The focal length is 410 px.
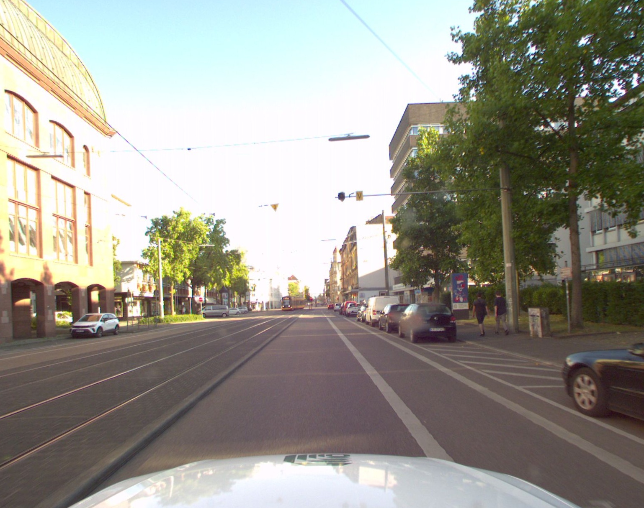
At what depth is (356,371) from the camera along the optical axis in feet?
30.0

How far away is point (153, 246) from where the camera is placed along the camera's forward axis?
2070 inches

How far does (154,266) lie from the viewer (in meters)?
52.5

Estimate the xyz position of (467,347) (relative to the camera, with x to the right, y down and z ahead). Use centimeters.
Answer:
(470, 305, 1310)

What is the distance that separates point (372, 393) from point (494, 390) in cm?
212

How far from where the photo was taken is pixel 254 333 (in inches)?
869

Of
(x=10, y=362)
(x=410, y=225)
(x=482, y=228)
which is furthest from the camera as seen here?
(x=410, y=225)

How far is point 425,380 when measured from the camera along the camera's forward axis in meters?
7.94

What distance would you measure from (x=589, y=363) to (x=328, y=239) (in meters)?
39.1

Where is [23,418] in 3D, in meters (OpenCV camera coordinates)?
(-4.54, 2.46, 5.80)

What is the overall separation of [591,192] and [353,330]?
12354 mm

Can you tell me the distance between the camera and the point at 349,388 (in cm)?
739

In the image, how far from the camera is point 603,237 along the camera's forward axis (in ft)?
111

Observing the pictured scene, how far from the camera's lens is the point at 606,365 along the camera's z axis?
16.2 feet

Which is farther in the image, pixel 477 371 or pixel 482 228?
pixel 482 228

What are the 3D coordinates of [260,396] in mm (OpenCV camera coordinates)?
(-1087, 2478, 6895)

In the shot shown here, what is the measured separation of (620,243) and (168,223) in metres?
50.3

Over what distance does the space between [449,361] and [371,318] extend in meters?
16.1

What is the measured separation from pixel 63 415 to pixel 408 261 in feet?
91.4

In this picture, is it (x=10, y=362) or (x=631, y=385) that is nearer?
(x=631, y=385)

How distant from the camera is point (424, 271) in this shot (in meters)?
30.3

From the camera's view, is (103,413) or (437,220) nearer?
(103,413)

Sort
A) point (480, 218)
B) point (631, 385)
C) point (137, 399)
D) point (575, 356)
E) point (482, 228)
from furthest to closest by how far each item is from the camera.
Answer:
point (480, 218)
point (482, 228)
point (137, 399)
point (575, 356)
point (631, 385)
